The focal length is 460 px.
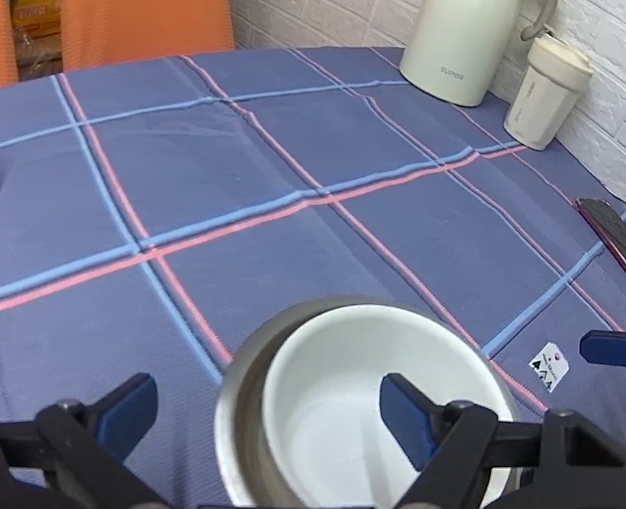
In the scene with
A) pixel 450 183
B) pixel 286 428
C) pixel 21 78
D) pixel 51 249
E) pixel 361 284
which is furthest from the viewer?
pixel 21 78

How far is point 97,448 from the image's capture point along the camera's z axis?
73 millimetres

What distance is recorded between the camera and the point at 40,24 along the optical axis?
925 mm

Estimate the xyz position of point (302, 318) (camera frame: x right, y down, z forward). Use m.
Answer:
(-0.005, 0.030, 0.213)

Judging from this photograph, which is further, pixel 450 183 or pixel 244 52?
pixel 244 52

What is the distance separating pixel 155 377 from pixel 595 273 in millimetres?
406

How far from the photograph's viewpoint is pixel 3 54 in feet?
2.009

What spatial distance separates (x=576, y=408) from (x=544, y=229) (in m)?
0.206

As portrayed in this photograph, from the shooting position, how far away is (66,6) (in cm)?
68.8

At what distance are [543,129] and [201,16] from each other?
730 millimetres

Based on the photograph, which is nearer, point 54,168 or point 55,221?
point 55,221

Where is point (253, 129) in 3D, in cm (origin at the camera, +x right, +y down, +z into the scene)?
(-5.3, -11.4, 40.6)

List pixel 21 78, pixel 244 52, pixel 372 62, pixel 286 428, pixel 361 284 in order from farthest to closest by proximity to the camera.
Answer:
pixel 21 78 → pixel 372 62 → pixel 244 52 → pixel 361 284 → pixel 286 428

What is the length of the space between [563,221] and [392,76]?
12.10 inches

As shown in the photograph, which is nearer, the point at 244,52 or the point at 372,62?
the point at 244,52

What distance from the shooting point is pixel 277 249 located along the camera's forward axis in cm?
30.4

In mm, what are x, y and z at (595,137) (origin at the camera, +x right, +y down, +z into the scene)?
(405, -168, 551)

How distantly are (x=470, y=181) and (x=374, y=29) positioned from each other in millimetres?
509

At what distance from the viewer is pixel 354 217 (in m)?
0.351

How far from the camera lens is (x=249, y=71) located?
502mm

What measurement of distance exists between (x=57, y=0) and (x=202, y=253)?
3.574 ft

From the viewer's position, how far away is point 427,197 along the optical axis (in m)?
0.399

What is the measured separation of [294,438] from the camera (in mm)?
207
